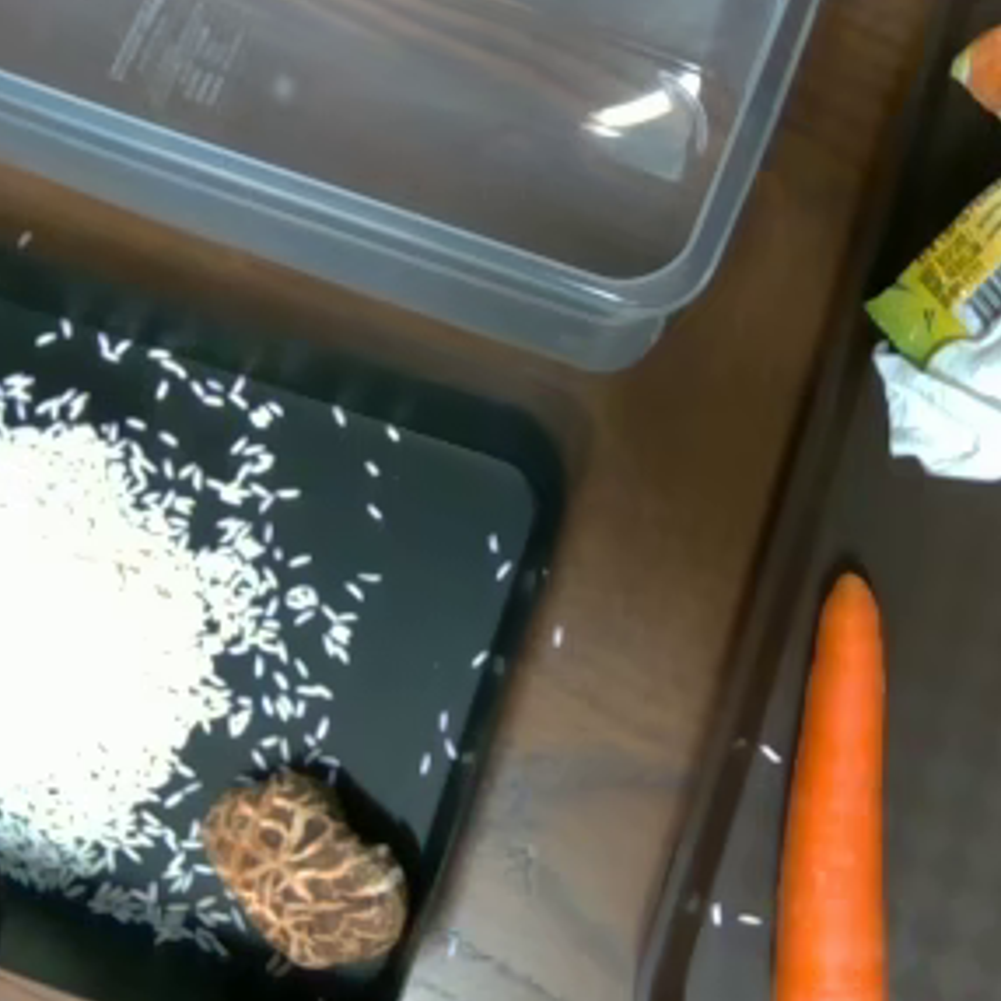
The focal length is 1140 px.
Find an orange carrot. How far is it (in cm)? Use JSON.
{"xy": [831, 971], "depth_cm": 30.2}
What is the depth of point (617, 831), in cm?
33.7
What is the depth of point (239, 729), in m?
0.344
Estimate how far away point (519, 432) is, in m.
0.359
